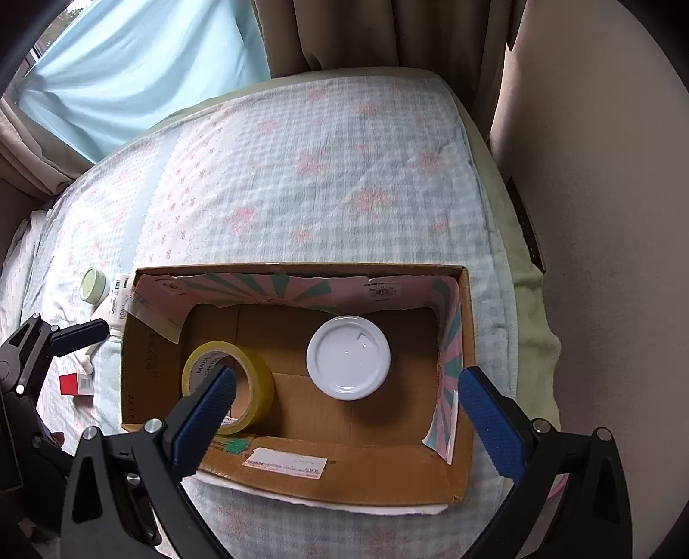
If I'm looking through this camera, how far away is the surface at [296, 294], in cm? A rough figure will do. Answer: 23 cm
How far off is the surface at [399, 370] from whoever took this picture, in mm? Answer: 248 mm
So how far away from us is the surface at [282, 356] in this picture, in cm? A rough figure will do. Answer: 27 cm
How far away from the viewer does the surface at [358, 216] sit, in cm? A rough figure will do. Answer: 31 cm
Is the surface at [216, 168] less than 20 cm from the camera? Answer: No
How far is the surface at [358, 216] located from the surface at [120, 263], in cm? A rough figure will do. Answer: 44 cm
